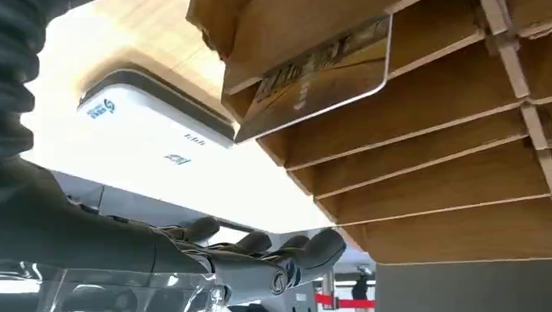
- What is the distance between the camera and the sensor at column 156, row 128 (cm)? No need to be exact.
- The sensor at column 156, row 128 sits about 29 cm away.
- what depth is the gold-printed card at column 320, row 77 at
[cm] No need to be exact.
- Around 11 cm.
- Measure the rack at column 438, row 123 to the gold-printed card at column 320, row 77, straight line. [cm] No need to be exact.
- They're about 5 cm apart.
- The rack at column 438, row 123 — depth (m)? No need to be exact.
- It's 0.13 m away.
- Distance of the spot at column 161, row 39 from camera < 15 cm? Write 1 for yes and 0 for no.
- 0
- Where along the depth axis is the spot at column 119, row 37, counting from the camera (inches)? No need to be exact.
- The spot at column 119, row 37 sits about 9 in away.
